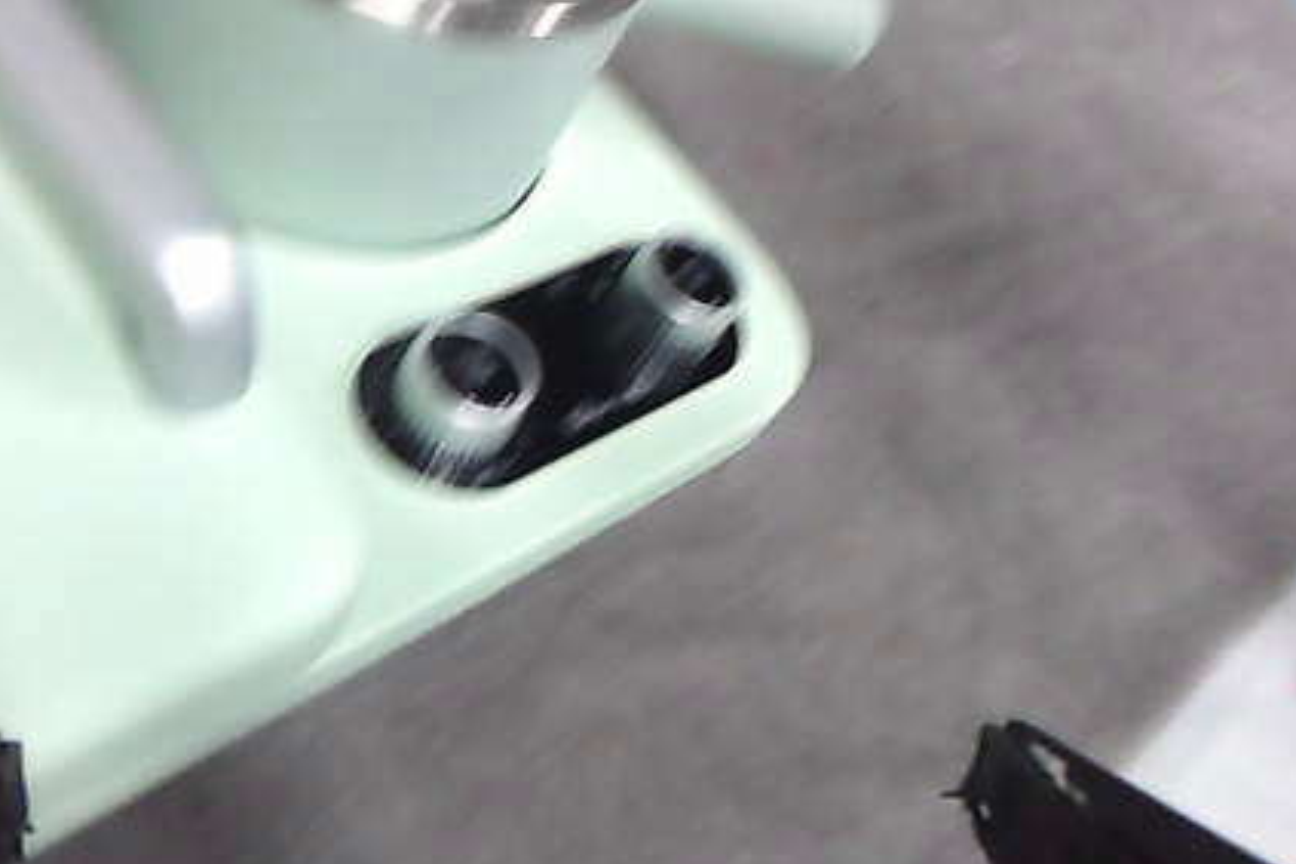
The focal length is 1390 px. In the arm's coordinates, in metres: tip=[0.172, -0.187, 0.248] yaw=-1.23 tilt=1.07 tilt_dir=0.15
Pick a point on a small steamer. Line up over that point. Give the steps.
Small steamer: pixel (347, 38)
Where the gripper would land: below the image
Gap right in the image ≈ -0.011 m
Gap up in the image ≈ 0.208 m
Image right, in the arm's axes = (cos(yaw), sin(yaw)) = (cos(-1.23), sin(-1.23)) = (0.334, -0.942)
Image up, in the arm's axes = (-sin(yaw), cos(yaw)) = (0.942, 0.334)
Move = gap right · image right + gap up · image up = -0.011 · (0.334, -0.942) + 0.208 · (0.942, 0.334) = (0.192, 0.080) m
Target = tip + move = (0.172, -0.187) + (0.192, 0.080) = (0.364, -0.107) m
Distance to move = √(0.192² + 0.080²) = 0.208 m
Lined up before moving (within 0.02 m)? 0.208 ≥ 0.02, so no
